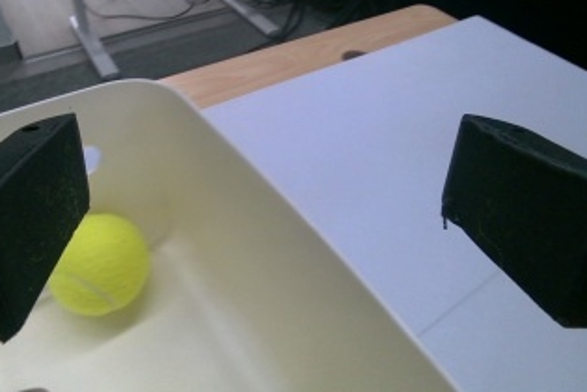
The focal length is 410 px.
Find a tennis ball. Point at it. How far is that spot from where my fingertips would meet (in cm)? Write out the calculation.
Where the fingertips would meet: at (257, 150), depth ≈ 10.8 cm
Tennis ball: at (99, 275), depth ≈ 25.4 cm
Ahead = object depth - fingertip depth = 25.4 - 10.8 = 14.6 cm
Right of the fingertips ≈ -9.3 cm
Down from the fingertips ≈ 7.2 cm
Straight-line distance = √(ahead² + right² + down²) = √(14.6² + (-9.3)² + 7.2²) = 18.7 cm
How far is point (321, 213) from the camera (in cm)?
35.9
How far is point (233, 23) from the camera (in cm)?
199.1
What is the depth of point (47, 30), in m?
1.807
